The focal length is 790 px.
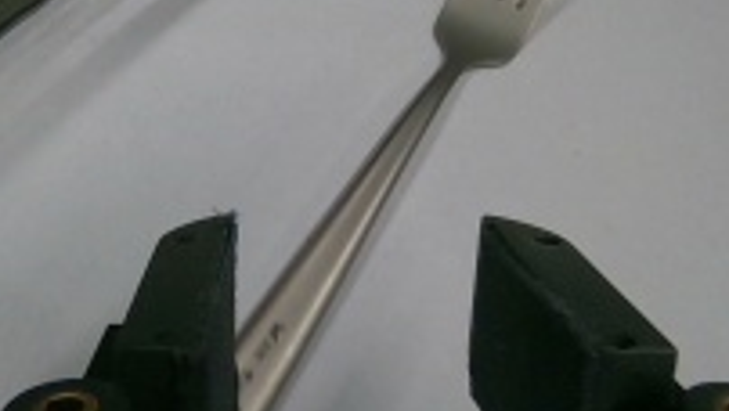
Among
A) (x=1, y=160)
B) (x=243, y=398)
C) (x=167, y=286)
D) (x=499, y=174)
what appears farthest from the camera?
(x=499, y=174)

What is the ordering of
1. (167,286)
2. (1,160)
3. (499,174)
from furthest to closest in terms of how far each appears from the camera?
(499,174) → (1,160) → (167,286)

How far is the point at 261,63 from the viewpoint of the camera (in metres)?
0.195

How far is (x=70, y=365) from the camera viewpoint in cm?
13.9

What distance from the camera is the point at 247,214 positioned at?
167 mm

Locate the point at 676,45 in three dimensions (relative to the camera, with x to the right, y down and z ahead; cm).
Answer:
(8.6, -4.5, 22.9)

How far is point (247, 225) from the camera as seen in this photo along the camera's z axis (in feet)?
0.543

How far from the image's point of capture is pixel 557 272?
3.50 inches

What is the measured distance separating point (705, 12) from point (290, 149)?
0.138 meters

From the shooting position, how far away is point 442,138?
0.191 m

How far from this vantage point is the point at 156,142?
0.571 feet

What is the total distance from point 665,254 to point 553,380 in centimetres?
11.4

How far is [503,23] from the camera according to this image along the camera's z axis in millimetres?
217

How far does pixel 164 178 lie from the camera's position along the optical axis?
0.552ft

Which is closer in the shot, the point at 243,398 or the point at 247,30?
the point at 243,398

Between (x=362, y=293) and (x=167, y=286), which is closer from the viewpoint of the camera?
(x=167, y=286)

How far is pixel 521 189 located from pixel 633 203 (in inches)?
1.06

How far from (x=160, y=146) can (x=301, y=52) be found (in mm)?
47

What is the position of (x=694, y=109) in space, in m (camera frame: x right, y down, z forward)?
(0.086, -0.025, 0.215)

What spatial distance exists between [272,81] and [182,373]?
5.21 inches

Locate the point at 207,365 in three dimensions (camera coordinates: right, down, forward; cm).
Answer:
(-1.5, 1.5, 7.1)

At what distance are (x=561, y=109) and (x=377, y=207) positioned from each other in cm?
6.1

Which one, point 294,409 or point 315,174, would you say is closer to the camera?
point 294,409
